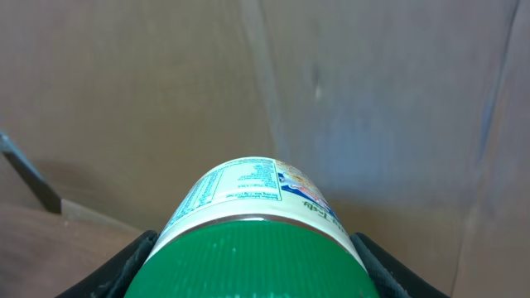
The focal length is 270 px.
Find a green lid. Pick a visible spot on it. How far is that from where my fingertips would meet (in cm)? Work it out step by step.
Where the fingertips would meet: at (262, 246), depth ≈ 9.5 cm
Green lid: at (242, 259), depth ≈ 6.0 cm
Ahead = object depth - fingertip depth = 6.0 - 9.5 = -3.5 cm
Right of the fingertips ≈ -0.4 cm
Down from the fingertips ≈ -1.0 cm
Total distance = sqrt(ahead^2 + right^2 + down^2) = sqrt((-3.5)^2 + (-0.4)^2 + (-1.0)^2) = 3.7 cm
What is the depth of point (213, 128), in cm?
24.4
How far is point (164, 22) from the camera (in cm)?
20.4
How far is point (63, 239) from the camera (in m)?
0.469
